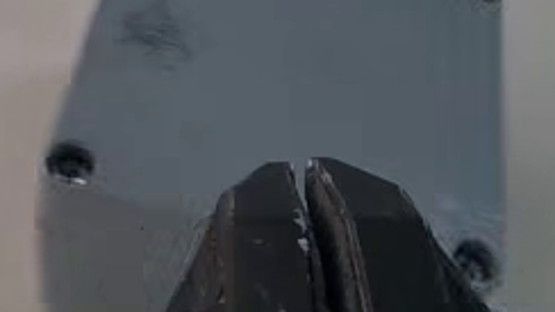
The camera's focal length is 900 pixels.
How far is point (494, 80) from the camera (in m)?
0.17
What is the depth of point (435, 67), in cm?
16.5
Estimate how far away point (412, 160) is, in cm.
15.2
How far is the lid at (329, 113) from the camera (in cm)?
15.8
